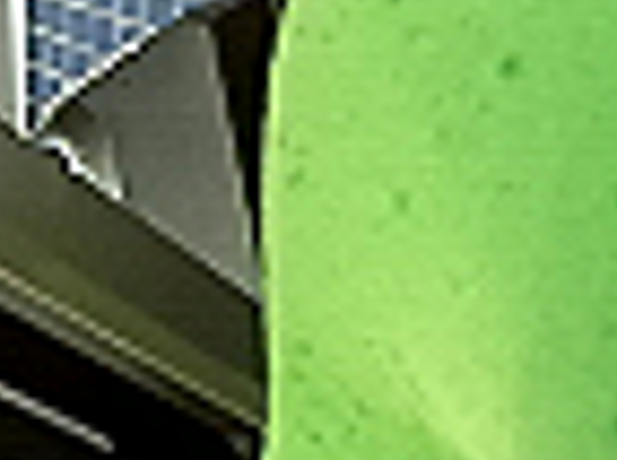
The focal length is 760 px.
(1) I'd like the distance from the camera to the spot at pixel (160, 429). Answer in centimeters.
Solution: 25.1
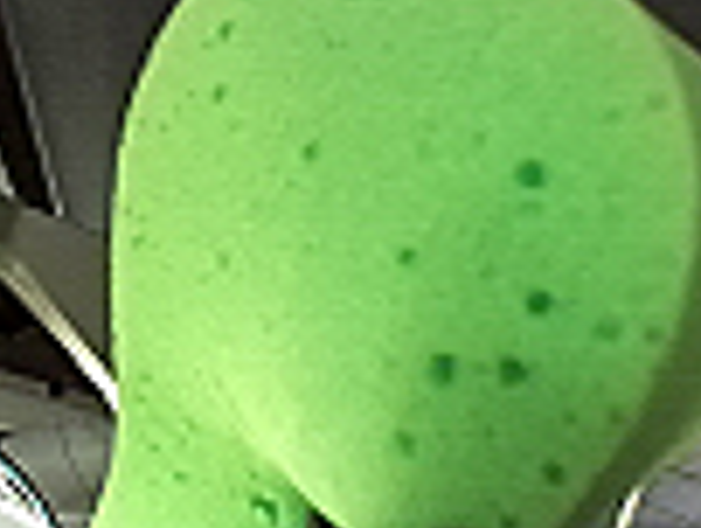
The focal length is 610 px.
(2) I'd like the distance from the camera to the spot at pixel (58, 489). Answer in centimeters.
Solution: 32.6
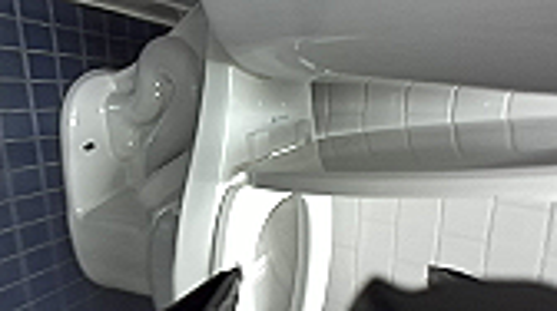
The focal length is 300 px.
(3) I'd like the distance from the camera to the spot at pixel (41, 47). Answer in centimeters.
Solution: 50.6
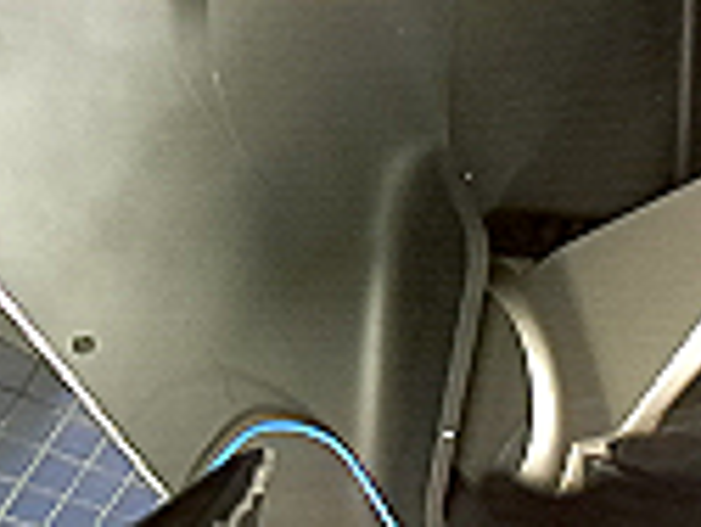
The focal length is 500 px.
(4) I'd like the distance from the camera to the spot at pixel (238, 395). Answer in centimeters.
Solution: 25.8
